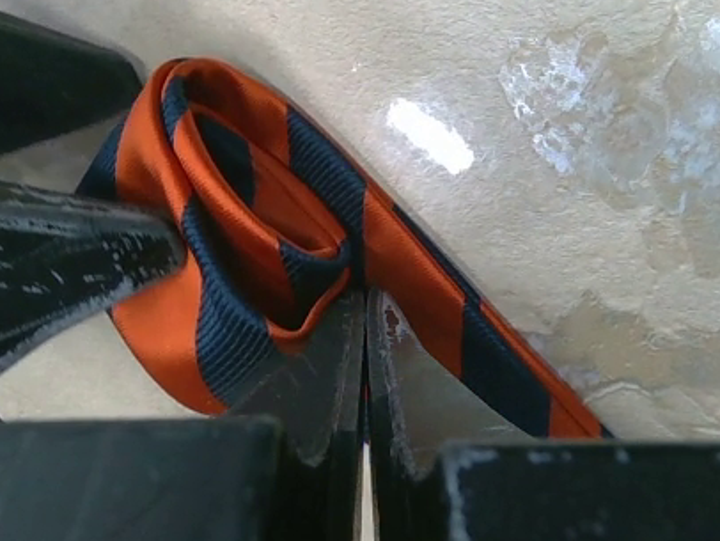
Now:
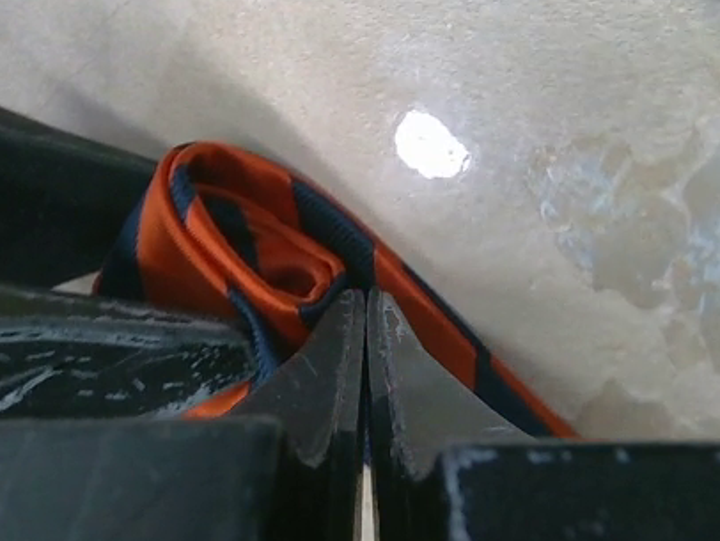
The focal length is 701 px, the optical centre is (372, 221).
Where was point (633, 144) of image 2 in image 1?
[610, 33]
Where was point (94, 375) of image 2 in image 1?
moved
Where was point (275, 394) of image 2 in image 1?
on the gripper
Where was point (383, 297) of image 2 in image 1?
on the gripper
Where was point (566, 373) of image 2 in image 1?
[542, 284]
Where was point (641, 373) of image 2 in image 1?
[619, 280]
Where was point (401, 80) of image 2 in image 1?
out of view
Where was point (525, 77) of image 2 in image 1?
out of view
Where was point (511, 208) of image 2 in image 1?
[484, 109]
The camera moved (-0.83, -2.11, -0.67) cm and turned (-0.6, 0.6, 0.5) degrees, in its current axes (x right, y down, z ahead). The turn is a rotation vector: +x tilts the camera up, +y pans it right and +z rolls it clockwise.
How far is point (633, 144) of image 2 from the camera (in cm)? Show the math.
In image 1: (610, 33)
Lens distortion: small
Corrected for the turn = (610, 33) rotated by (0.6, -0.6, -0.5) degrees = (601, 24)
Parallax in y = 24 - 144 = -120 px
Pixels from centre = 24 - 221 = -197 px
Depth = (focal length · move down - pixels from centre · move ahead) / parallax = (701 · (-2.11) - (-197) · (-0.67)) / (-120) = (-1479.11 - 131.99) / (-120) = -1611.1 / (-120) = 13.4 cm
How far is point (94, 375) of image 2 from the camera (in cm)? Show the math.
In image 1: it moved, so can't triangulate
Estimated depth ≈ 11.9 cm
